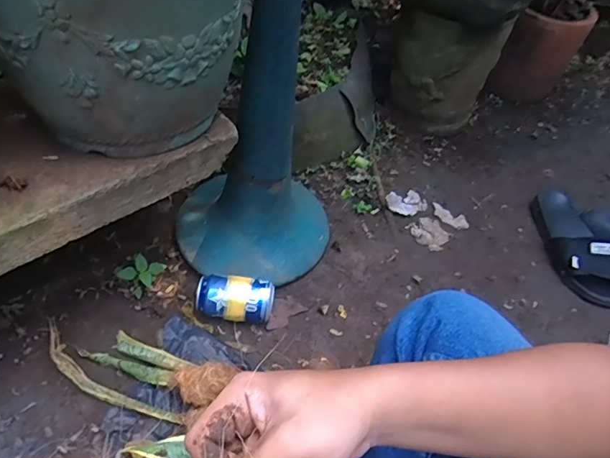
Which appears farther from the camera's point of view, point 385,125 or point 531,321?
point 385,125

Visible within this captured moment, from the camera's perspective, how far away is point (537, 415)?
316 millimetres

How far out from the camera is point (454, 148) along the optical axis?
108.7 cm

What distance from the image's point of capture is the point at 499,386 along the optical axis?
0.31 metres

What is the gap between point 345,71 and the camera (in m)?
0.96

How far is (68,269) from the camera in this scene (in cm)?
71.9

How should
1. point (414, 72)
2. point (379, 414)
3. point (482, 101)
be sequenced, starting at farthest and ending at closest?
1. point (482, 101)
2. point (414, 72)
3. point (379, 414)

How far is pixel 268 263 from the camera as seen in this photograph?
29.38 inches

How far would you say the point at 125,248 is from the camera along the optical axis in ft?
2.50

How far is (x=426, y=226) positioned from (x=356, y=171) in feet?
0.62

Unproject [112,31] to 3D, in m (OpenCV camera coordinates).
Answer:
(-0.163, -0.167, 0.370)

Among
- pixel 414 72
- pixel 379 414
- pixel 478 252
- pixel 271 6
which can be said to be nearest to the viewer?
pixel 379 414

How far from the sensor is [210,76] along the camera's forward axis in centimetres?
47.3

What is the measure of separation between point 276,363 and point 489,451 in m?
0.39

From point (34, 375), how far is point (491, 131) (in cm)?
111.7

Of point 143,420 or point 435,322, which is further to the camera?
point 143,420

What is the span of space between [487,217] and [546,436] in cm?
68.5

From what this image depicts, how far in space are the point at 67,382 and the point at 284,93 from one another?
1.642ft

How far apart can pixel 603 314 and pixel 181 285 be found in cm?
74.4

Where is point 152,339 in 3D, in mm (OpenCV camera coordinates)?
(-230, 167, 658)

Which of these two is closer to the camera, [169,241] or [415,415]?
[415,415]

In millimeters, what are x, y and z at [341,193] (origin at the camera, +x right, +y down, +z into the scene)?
(75, -73, 927)

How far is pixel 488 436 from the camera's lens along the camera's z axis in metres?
0.31
